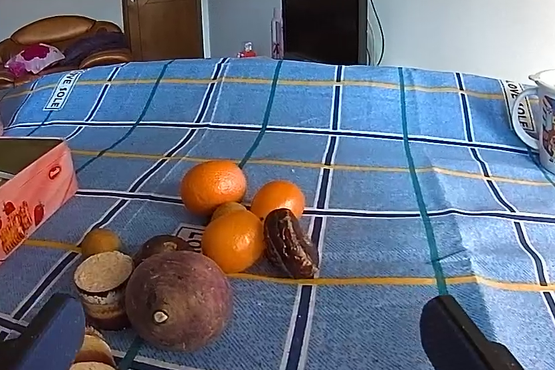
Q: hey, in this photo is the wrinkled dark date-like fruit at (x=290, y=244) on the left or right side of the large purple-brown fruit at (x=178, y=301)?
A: Right
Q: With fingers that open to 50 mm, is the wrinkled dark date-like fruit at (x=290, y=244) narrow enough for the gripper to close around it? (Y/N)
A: Y
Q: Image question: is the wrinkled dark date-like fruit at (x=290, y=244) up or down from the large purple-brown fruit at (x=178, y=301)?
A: Up
